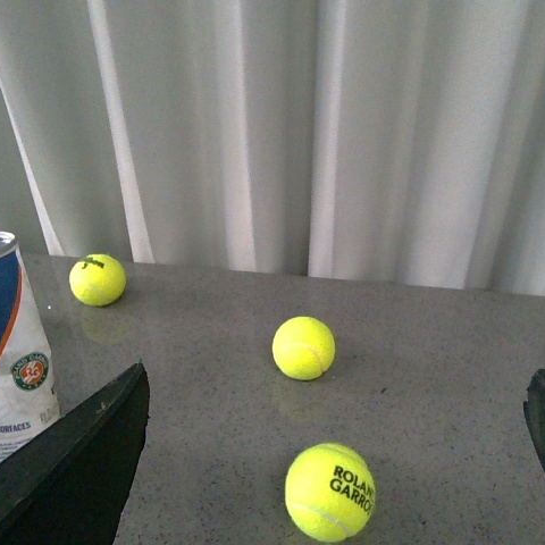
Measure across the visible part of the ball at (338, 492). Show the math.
Physical size ≈ 6.5 cm
Opposite edges: (285, 492), (376, 492)
Apparent size = 376 - 285 = 91 px
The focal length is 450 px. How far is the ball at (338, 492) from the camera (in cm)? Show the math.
Depth = focal length × physical size / apparent size = 450 × 6.5 / 91 = 32.1 cm
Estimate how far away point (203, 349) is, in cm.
53.5
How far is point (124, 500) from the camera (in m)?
0.089
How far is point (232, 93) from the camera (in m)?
0.568
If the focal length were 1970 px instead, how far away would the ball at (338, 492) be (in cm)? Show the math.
Depth = focal length × physical size / apparent size = 1970 × 6.5 / 91 = 140.7 cm
